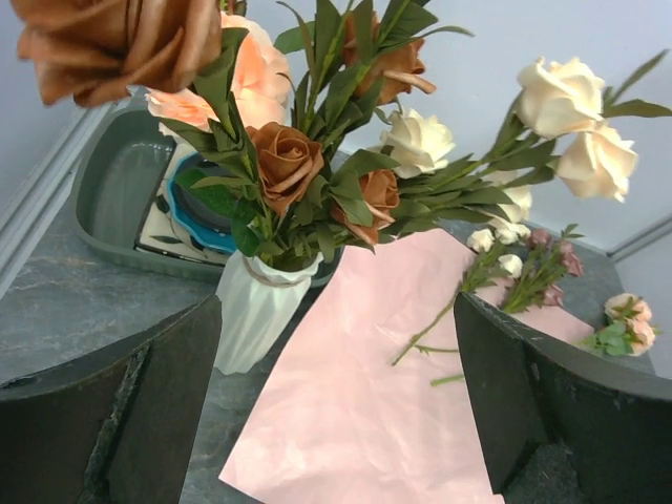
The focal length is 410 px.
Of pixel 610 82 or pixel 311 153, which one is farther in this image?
pixel 610 82

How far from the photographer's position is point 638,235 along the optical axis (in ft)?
3.223

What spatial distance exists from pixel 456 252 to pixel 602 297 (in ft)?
1.300

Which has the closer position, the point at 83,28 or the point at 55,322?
the point at 83,28

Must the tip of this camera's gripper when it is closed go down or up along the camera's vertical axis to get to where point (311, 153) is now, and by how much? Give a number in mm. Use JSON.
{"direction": "up", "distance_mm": 69}

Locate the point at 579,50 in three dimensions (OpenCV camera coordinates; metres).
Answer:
(0.379, -0.325, 0.649)

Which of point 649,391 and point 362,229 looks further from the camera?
point 362,229

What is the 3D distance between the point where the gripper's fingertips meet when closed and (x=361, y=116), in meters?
0.094

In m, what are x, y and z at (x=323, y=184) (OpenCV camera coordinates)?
(-0.009, -0.036, 0.213)

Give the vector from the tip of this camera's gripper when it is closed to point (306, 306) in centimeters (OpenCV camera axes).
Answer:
(-5.0, 5.6, 44.3)

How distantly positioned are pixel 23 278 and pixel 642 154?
1.039m

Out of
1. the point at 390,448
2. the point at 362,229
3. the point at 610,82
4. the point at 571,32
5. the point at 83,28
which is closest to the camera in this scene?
the point at 83,28

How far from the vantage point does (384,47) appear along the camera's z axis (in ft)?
0.572

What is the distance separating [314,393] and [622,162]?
40.9cm

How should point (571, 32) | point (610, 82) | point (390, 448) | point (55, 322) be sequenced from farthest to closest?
point (610, 82), point (571, 32), point (390, 448), point (55, 322)

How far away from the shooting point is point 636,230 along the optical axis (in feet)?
3.197

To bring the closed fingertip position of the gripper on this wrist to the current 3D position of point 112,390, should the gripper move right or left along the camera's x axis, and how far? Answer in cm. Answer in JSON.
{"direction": "left", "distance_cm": 4.2}

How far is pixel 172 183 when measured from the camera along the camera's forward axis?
0.550m

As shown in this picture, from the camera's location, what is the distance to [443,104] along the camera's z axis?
2.435ft

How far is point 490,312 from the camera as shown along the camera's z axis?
0.121m

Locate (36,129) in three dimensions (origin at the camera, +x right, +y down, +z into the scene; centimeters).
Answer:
(-40.9, -16.7, 54.3)

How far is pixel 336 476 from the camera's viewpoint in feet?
1.569

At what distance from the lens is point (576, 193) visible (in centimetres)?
24.1

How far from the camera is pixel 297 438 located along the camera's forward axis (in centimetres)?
47.3

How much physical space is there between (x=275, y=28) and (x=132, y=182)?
0.331m

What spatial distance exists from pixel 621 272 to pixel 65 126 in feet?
3.960

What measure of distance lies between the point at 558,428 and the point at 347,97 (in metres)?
0.160
